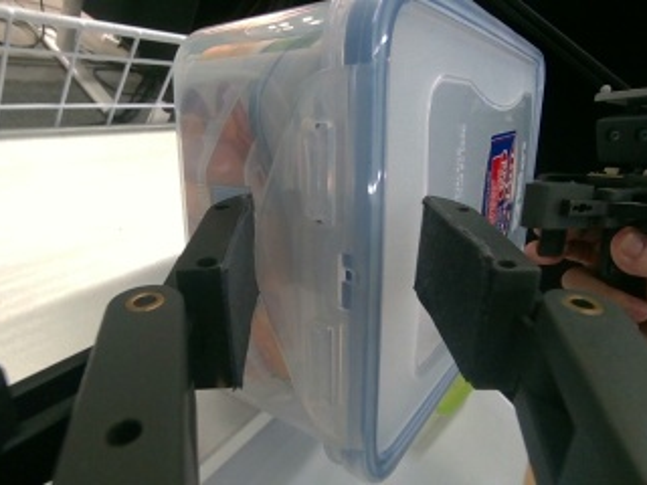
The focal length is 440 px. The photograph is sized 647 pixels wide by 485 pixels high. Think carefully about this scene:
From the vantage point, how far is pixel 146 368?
0.062 m

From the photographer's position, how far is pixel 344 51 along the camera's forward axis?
10.0cm

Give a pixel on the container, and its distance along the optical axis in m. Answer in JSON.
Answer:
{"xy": [356, 152], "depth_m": 0.104}

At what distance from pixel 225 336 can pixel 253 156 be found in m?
0.070

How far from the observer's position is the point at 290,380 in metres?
0.158

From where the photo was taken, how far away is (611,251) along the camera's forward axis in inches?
9.91

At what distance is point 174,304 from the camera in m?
0.076

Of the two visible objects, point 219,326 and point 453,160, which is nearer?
point 219,326

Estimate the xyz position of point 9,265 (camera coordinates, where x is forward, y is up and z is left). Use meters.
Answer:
(0.344, -0.019, 0.254)

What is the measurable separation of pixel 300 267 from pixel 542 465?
0.079 m

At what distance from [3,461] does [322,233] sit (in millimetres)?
82

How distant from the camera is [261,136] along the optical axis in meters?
0.133

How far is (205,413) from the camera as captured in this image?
338 millimetres

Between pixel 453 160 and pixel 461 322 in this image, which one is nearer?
pixel 461 322

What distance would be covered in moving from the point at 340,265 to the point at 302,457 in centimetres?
31.6

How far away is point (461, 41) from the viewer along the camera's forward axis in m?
0.171

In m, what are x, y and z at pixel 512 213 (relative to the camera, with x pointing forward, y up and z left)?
(0.265, 0.017, -0.113)
